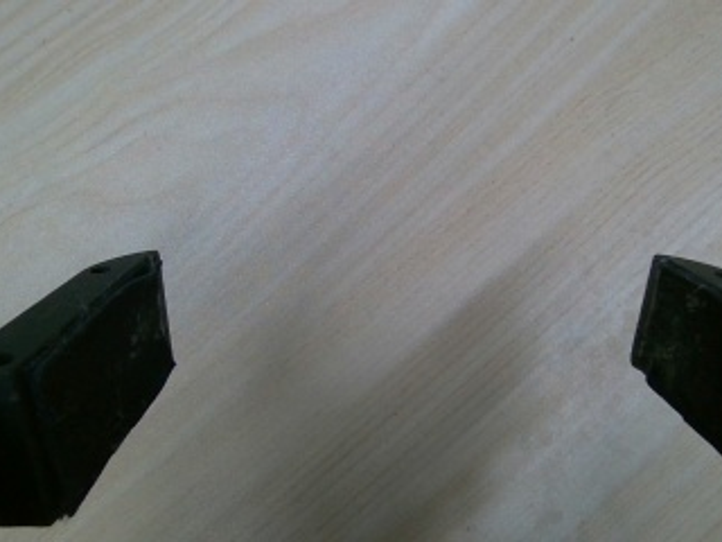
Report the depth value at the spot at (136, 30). 5.3 in.
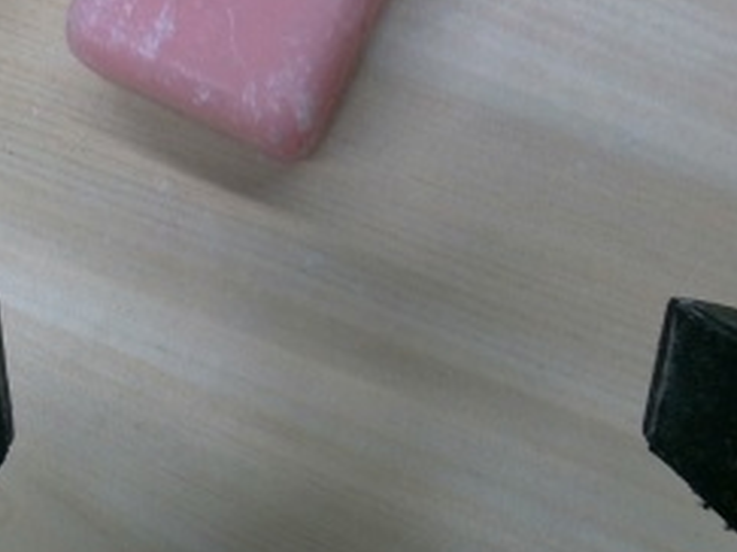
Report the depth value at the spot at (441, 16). 5.9 in.
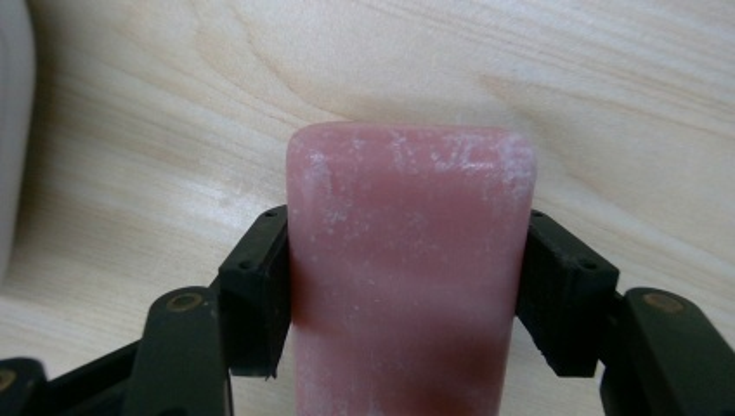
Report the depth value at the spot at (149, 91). 4.2 in.
